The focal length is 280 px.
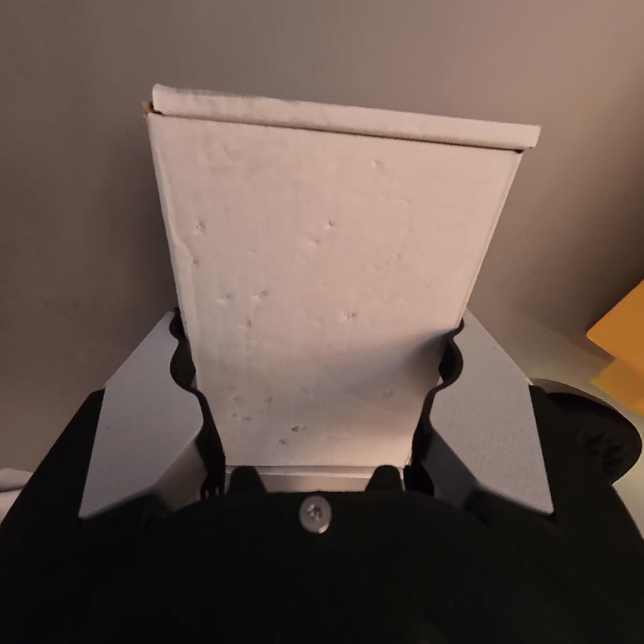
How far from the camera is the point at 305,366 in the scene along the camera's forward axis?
112mm

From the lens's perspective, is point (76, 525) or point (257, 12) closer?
point (76, 525)

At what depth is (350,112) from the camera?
71 mm

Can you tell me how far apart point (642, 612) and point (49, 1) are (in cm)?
22.0

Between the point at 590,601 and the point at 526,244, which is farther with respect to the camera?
the point at 526,244

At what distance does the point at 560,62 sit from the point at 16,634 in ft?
0.71

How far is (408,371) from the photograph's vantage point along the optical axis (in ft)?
0.38

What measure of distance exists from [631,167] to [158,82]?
21.2 centimetres

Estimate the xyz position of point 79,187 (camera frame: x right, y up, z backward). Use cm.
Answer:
(-10.9, 6.0, -12.4)

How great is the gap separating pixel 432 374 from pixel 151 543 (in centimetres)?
10.6

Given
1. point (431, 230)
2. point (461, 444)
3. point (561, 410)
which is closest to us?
point (461, 444)

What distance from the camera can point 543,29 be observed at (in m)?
0.11

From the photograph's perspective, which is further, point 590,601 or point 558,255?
point 558,255

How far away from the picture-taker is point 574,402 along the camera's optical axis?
7.68 inches

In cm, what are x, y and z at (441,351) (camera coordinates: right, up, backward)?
(4.8, -1.2, -11.2)

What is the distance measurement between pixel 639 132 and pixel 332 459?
0.21 meters

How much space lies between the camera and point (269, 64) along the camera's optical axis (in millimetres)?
108

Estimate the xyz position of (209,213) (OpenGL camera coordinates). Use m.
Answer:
(-0.033, 0.032, -0.082)

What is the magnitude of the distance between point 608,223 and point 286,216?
0.17 meters

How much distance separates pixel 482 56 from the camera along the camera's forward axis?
109 mm

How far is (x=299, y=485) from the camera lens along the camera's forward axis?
23.6 cm

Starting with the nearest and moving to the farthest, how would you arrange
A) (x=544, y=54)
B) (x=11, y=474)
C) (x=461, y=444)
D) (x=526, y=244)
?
(x=461, y=444) → (x=544, y=54) → (x=526, y=244) → (x=11, y=474)

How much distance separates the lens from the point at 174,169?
0.248ft
